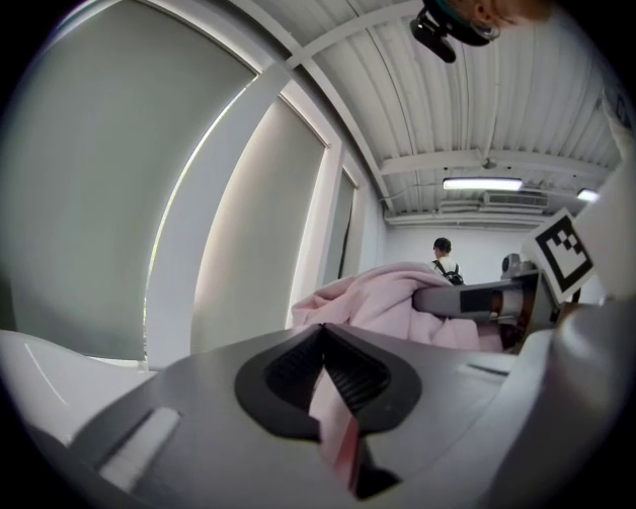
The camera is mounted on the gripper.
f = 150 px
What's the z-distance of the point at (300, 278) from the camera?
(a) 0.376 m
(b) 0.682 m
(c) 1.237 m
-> c
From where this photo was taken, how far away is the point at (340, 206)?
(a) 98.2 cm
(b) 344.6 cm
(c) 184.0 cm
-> c
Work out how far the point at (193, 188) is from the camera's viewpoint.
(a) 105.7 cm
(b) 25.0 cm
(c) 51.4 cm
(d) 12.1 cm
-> c
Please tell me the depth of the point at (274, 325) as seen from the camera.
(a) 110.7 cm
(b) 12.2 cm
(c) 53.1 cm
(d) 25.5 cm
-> a
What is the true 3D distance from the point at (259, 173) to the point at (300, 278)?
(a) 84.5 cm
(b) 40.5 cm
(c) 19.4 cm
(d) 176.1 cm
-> a
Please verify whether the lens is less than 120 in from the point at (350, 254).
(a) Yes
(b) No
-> a
